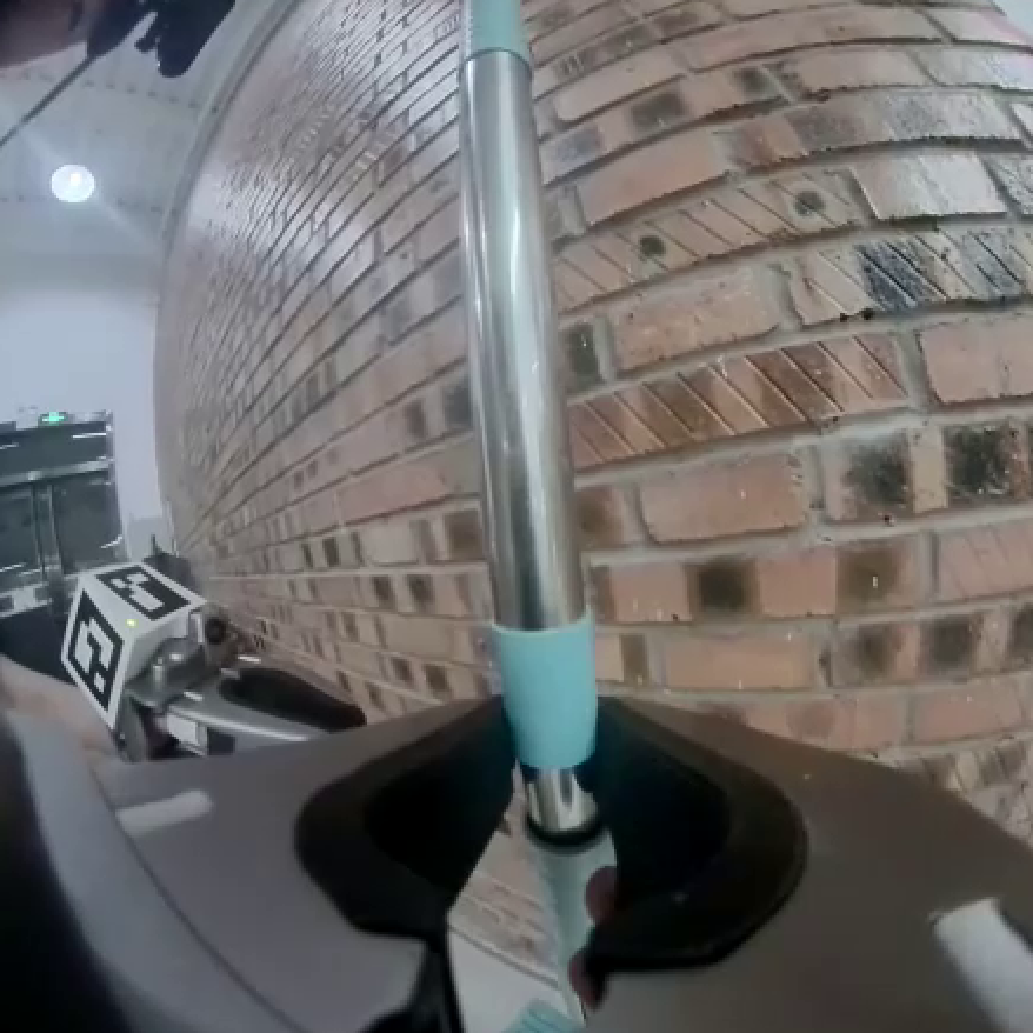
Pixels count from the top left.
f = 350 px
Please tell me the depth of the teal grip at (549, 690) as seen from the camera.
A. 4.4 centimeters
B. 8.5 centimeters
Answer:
B
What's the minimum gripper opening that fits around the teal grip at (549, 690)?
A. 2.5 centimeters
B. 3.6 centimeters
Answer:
A
